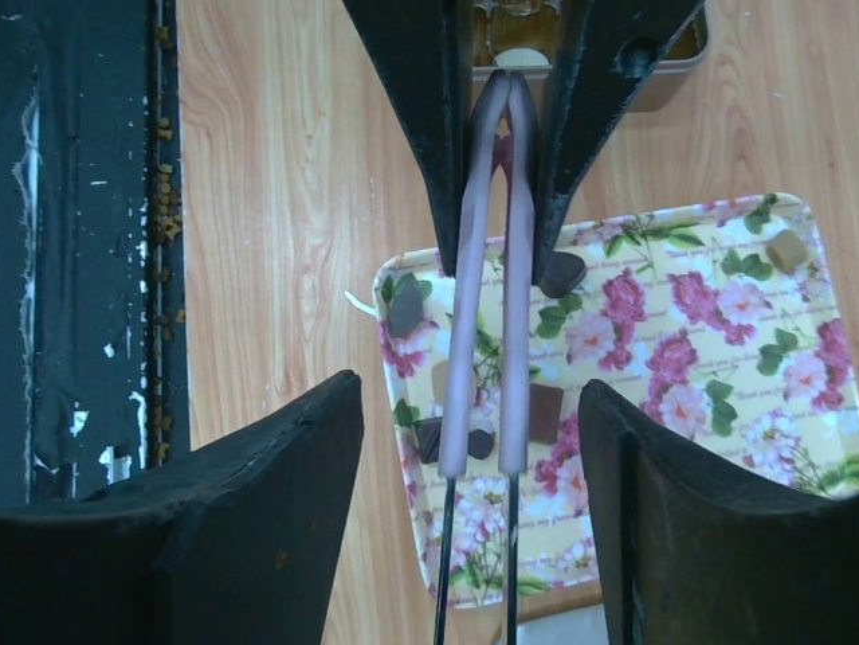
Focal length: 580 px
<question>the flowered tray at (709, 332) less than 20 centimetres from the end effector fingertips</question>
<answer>no</answer>
